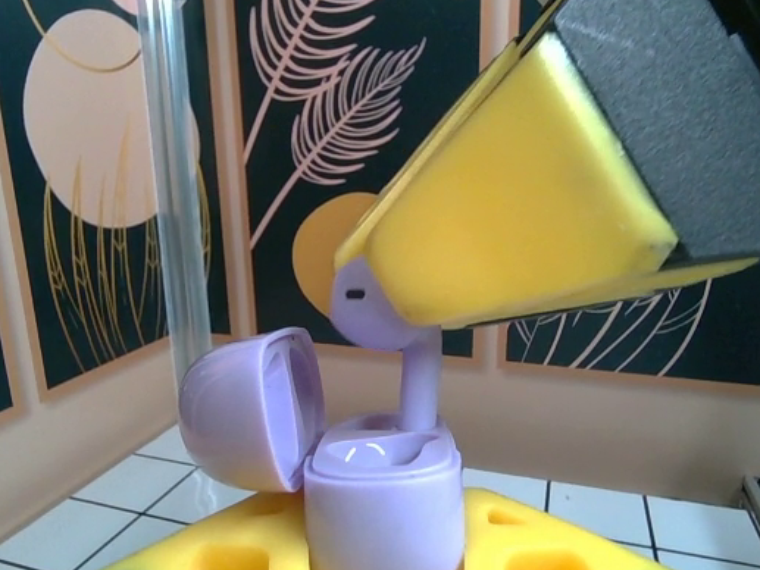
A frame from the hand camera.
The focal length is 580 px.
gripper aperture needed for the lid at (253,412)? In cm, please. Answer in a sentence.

My estimate is 2.3 cm.

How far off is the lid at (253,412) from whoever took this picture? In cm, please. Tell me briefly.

About 7.9 cm from the camera.

